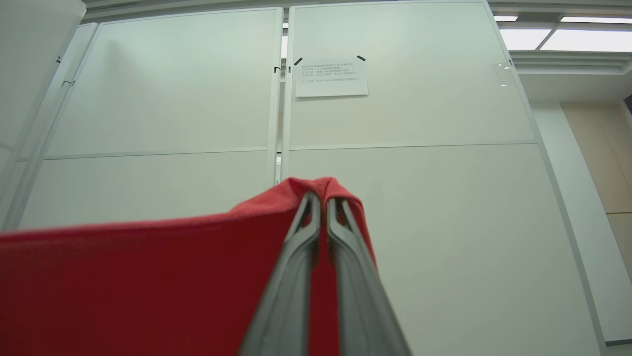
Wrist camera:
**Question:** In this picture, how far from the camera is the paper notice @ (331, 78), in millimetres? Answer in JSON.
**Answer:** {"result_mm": 1066}

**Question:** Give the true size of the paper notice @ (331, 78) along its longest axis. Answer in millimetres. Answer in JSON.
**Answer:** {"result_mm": 308}

